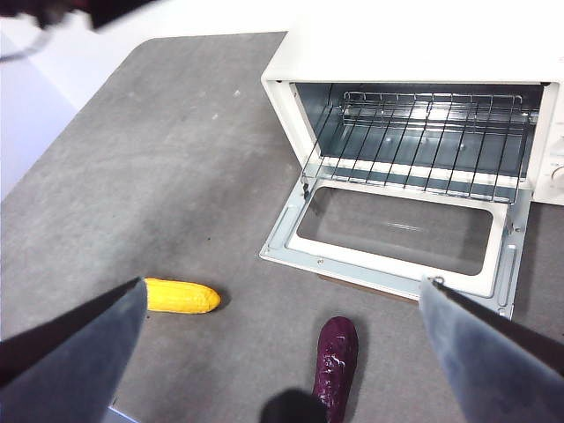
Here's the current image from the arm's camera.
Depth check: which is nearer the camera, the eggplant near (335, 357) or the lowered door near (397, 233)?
eggplant
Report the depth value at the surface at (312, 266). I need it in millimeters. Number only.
472
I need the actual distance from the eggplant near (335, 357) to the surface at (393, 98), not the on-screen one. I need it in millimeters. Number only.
363
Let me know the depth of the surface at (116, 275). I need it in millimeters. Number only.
620
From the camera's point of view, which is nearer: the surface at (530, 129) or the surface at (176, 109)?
surface at (530, 129)
